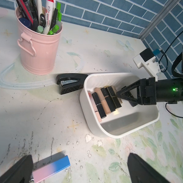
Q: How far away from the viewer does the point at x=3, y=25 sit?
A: 0.296 m.
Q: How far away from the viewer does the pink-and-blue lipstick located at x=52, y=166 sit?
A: 0.182 m.
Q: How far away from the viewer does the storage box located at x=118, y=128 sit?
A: 0.319 m.
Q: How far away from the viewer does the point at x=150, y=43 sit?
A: 0.763 m.
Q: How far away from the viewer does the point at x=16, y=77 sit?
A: 0.243 m.
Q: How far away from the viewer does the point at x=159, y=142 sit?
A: 0.377 m.
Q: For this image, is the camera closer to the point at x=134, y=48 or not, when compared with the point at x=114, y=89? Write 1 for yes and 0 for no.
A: 0
